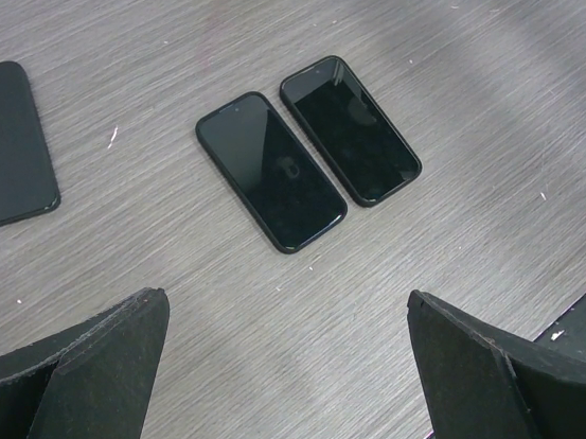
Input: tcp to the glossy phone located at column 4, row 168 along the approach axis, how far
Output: About 194mm.
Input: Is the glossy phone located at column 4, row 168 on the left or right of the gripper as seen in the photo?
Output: Left.
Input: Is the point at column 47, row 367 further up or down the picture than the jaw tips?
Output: Down.
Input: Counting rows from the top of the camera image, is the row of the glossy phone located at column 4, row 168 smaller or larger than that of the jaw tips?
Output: Smaller.
